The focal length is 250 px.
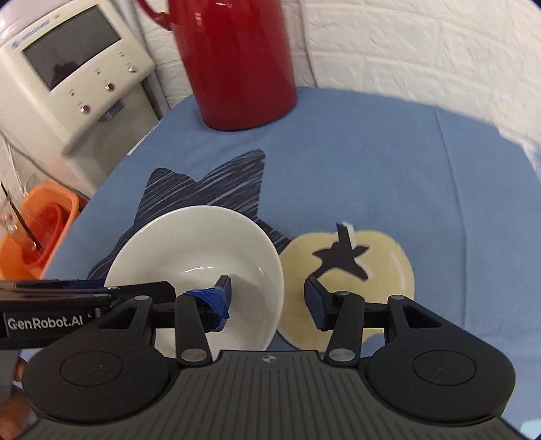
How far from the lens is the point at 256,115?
281 millimetres

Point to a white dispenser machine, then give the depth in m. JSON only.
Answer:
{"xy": [77, 74], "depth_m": 0.237}

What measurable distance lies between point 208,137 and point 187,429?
303 mm

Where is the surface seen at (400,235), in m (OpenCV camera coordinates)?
(0.100, 0.011, 0.176)

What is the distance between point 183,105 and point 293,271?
13.26 inches

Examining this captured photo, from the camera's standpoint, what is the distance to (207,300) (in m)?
0.101

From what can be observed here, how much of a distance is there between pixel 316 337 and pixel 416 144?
22.0cm

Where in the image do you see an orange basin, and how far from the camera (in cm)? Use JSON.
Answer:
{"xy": [63, 196], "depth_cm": 38.7}

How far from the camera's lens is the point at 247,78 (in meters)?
0.257

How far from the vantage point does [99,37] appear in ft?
0.813

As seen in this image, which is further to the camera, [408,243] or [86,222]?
[86,222]

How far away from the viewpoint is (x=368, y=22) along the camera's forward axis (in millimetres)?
249

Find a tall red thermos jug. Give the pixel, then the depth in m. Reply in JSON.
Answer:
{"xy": [233, 60], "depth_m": 0.237}

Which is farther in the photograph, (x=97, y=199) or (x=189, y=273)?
(x=97, y=199)

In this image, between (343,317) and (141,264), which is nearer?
(343,317)

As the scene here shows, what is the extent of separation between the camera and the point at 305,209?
205 mm

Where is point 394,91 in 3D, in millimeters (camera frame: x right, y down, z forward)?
(191, -199, 319)

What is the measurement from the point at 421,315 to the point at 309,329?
91 millimetres

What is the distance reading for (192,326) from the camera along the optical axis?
7.0 cm

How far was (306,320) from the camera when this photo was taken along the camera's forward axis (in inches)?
6.00
